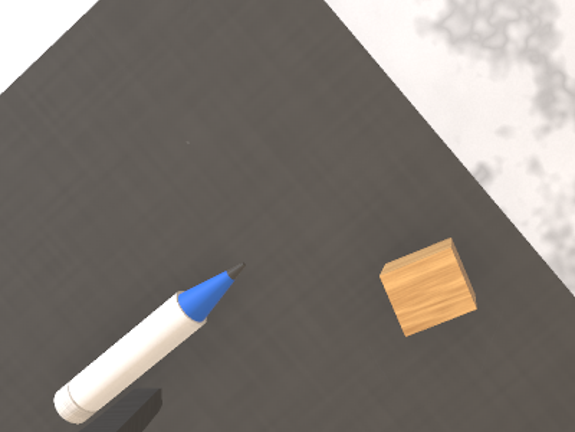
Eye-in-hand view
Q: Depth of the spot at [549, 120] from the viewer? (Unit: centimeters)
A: 26.0 centimeters
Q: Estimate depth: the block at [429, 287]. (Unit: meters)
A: 0.257 meters
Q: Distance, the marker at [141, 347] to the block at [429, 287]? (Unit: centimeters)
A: 12.0 centimeters
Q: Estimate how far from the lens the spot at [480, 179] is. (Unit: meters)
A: 0.270 meters
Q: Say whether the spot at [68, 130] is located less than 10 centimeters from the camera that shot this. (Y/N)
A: N
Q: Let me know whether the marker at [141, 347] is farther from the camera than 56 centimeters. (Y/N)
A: N
